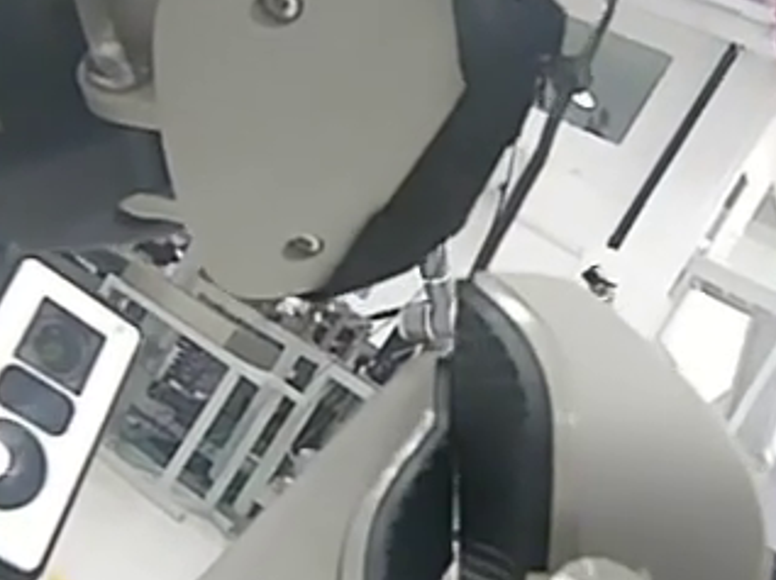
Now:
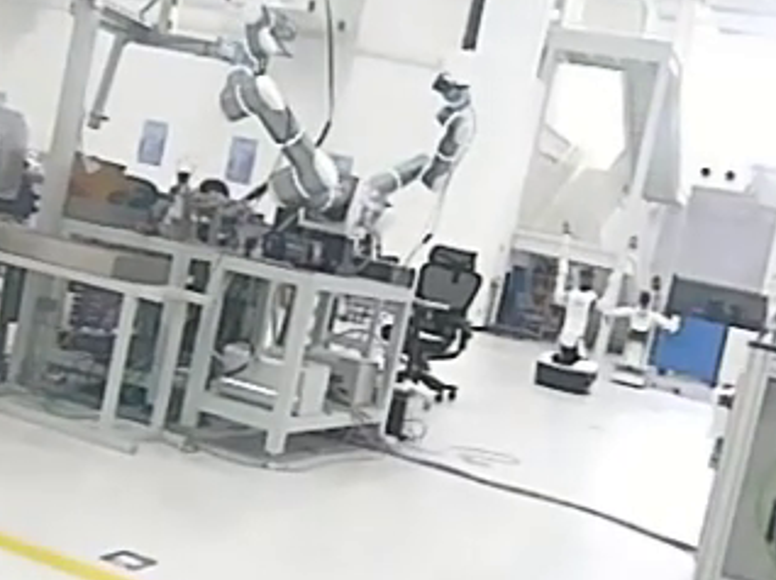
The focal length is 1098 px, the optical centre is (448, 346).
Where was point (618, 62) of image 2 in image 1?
[749, 307]
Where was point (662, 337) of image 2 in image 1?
out of view
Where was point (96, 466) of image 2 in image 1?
[141, 521]
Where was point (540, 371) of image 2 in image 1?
hidden
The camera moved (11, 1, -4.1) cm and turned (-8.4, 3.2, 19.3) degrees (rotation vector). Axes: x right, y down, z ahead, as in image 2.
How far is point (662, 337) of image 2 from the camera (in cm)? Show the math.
Same point in image 1: out of view, so can't triangulate
Depth by eye ≈ 676.7 cm
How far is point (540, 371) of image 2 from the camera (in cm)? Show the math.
Same point in image 1: hidden, so can't triangulate
Depth by eye ≈ 676.4 cm
